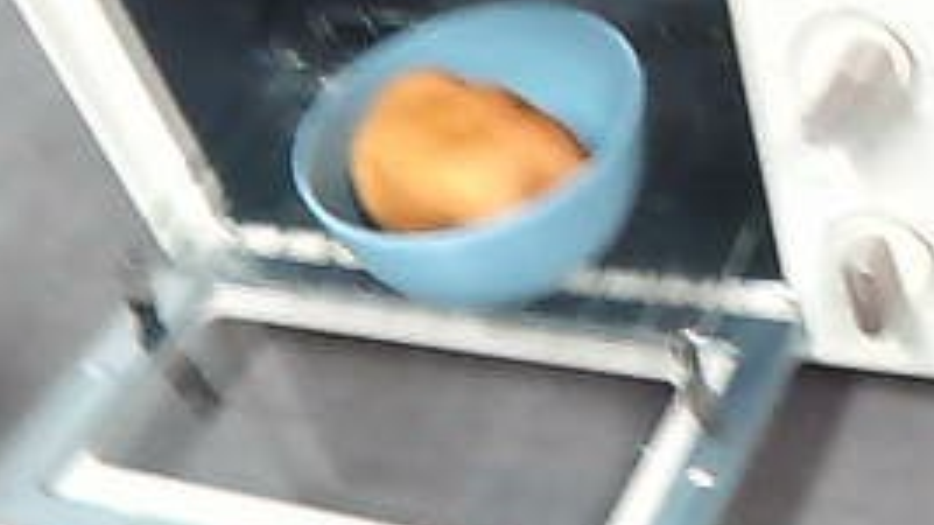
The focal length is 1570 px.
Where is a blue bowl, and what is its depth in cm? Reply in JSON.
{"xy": [547, 50], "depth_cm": 53.7}
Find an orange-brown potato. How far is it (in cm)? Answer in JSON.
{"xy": [446, 148], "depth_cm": 51.2}
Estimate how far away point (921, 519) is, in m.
0.545
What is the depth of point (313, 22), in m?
0.669
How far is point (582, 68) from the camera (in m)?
0.529
